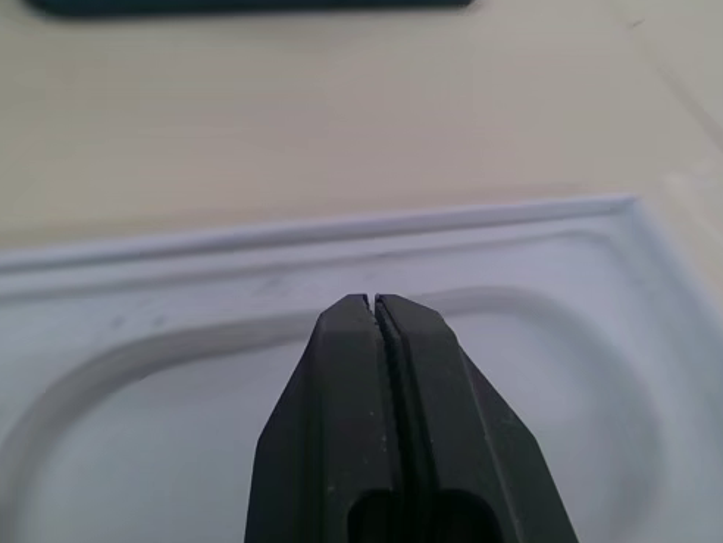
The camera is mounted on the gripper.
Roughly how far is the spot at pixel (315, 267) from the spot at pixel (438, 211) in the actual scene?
3.5 centimetres.
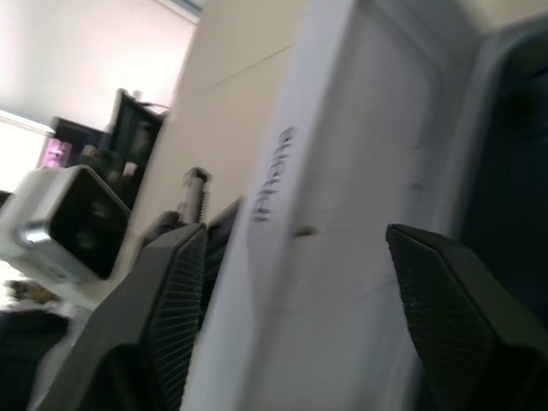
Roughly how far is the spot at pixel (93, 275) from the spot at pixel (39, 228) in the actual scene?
3.5 centimetres.
